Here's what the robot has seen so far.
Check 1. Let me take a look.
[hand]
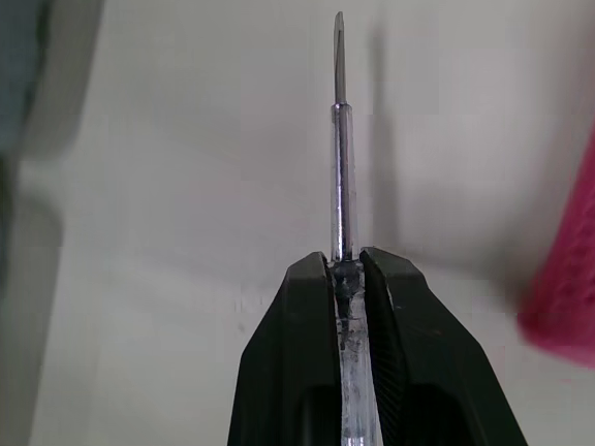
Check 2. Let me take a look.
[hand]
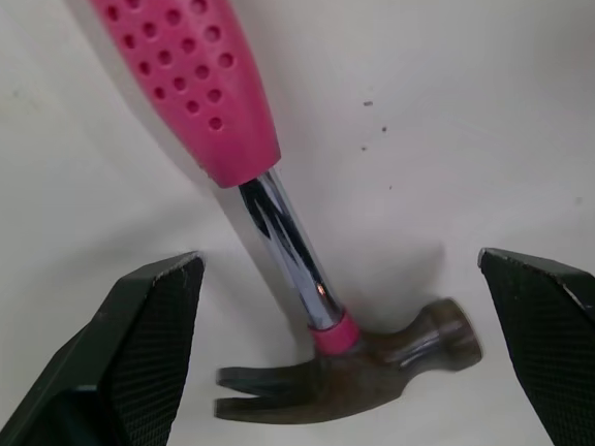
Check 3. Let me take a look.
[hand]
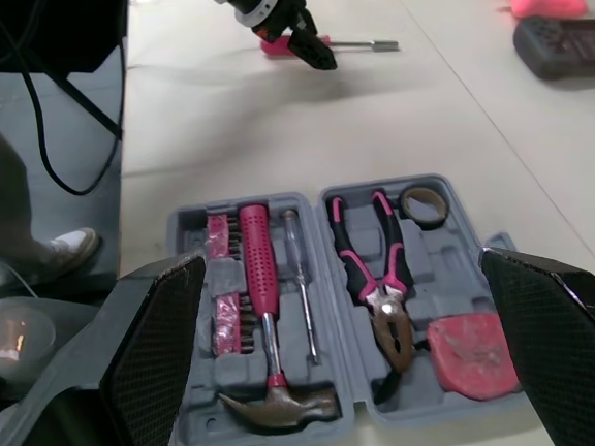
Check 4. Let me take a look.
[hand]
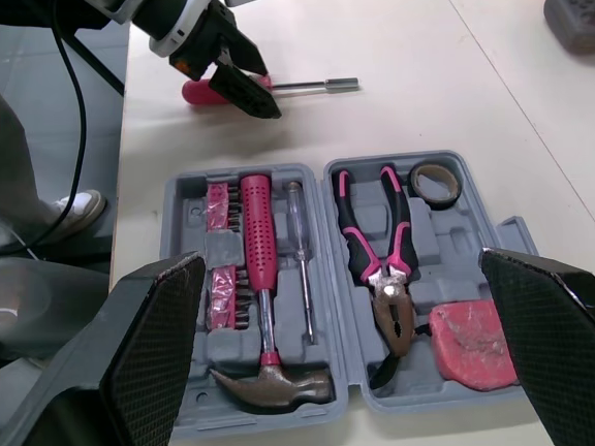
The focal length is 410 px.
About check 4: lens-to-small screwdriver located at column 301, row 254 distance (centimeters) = 30.1
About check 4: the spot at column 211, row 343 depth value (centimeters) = 26.2
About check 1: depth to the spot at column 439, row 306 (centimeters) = 7.3
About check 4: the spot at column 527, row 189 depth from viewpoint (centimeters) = 34.8
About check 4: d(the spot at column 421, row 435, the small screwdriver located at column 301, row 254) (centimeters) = 14.2
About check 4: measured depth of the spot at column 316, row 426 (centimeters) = 24.5
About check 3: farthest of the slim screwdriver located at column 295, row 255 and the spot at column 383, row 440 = slim screwdriver located at column 295, row 255
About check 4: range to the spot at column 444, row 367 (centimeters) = 25.2
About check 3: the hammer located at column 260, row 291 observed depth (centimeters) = 30.4
